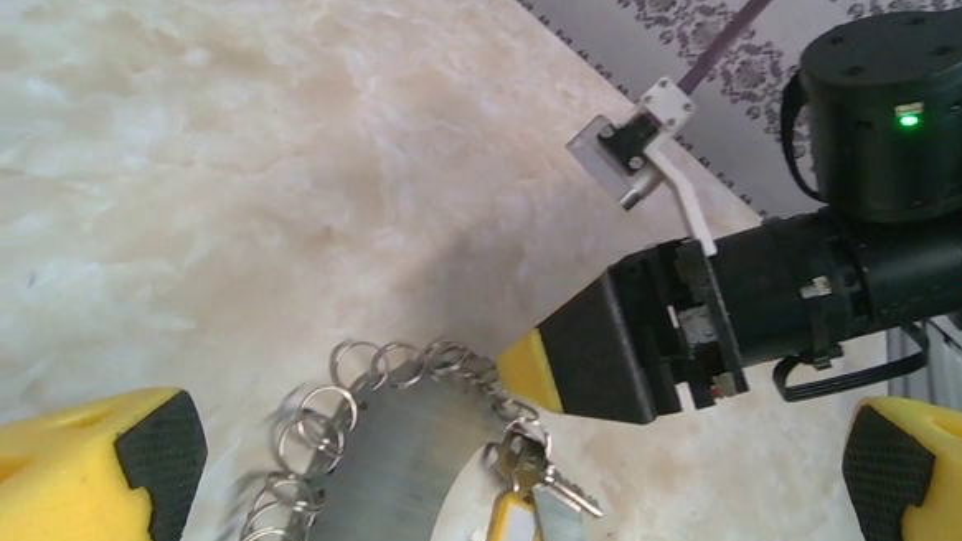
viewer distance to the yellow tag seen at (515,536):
267 mm
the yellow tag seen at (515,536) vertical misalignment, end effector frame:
174 mm down
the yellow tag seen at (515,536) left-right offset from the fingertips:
2 mm left
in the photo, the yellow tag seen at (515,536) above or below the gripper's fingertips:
below
